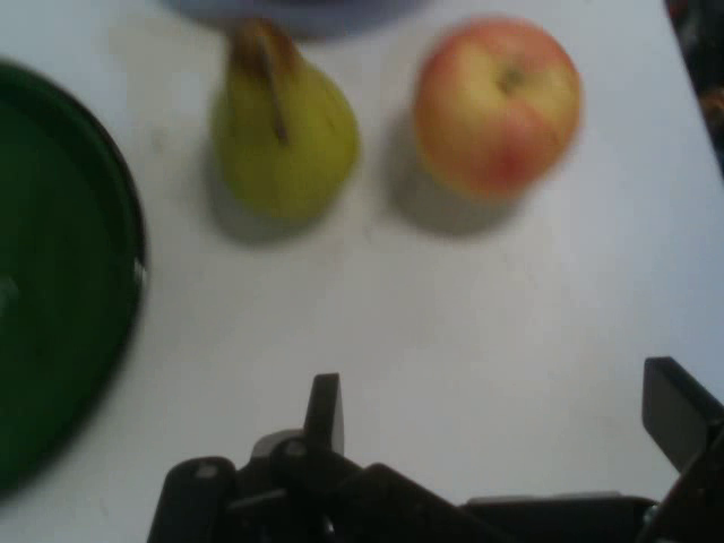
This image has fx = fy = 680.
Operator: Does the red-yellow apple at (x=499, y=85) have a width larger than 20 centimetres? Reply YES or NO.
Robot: NO
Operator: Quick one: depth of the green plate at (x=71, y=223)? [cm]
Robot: 36.0 centimetres
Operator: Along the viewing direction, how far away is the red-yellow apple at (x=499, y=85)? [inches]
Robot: 12.3 inches
